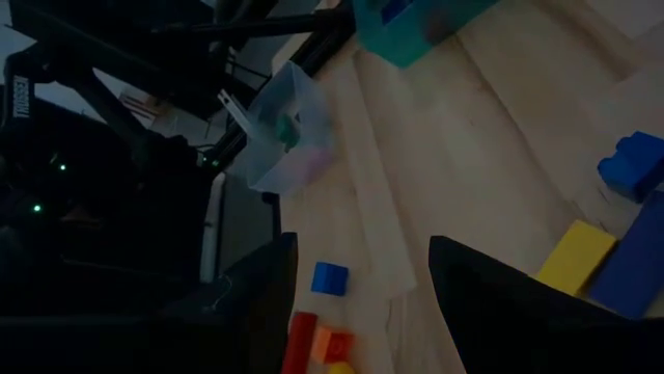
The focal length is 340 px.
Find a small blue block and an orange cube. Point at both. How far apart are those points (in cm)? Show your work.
Small blue block: at (330, 274), depth ≈ 35.8 cm
Orange cube: at (333, 341), depth ≈ 32.7 cm
Gap in the image plane ≈ 5.7 cm
Depth gap = 35.8 - 32.7 = 3.1 cm
Straight-line distance = √(gap in the image plane² + depth gap²) = √(5.7² + 3.1²) = 6.5 cm
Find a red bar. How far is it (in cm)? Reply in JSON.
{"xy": [303, 325], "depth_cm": 37.6}
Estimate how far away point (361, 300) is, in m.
0.350
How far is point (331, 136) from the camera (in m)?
0.483
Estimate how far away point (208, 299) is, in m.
0.063
